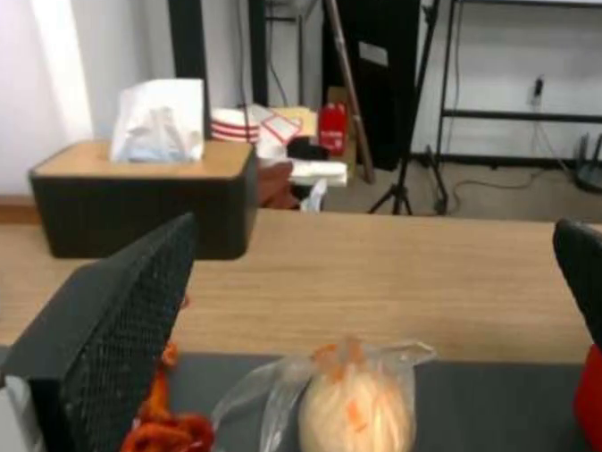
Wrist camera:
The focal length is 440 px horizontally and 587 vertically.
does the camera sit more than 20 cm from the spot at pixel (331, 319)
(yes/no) Yes.
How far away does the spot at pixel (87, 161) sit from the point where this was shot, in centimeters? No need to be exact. 51 cm.
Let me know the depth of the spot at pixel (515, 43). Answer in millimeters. Around 2100 mm.
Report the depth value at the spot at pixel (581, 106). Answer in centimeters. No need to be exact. Around 218 cm.
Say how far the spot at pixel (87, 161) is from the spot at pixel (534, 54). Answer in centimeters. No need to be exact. Approximately 223 cm.
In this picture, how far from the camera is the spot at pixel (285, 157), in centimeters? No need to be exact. Close to 99 cm.
